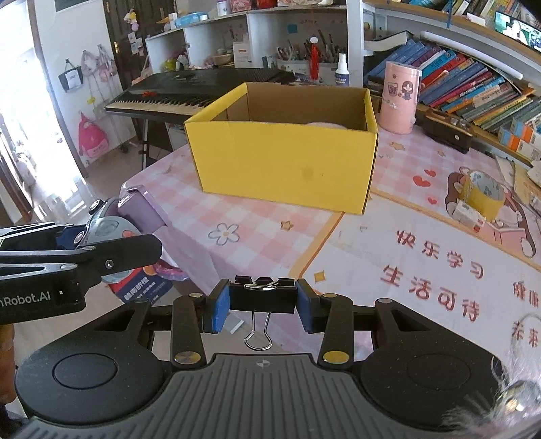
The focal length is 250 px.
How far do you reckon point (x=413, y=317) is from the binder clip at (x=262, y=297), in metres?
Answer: 0.07 m
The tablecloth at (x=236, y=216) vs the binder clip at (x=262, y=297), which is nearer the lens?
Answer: The binder clip
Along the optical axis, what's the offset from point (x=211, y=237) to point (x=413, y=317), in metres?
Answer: -0.24 m
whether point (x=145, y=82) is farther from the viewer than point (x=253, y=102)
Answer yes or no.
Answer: Yes
